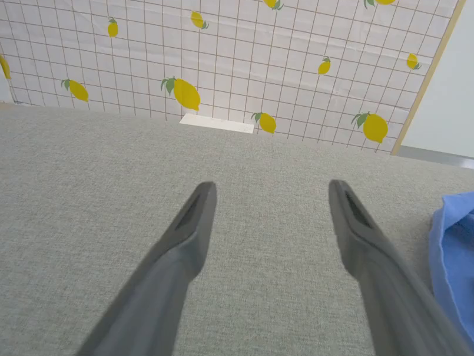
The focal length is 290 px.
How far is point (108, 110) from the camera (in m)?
0.90
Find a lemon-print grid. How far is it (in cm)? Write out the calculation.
Position in the image: (248, 60)
Endpoints: (7, 59), (430, 59)
Size in pixels = 430 − 7 = 423 px
Actual size ≈ 121.4 cm
Depth = focal length × actual size ÷ size in pixels = 290 × 121.4 ÷ 423 = 83.2 cm
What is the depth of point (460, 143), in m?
1.09
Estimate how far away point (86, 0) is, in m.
0.73
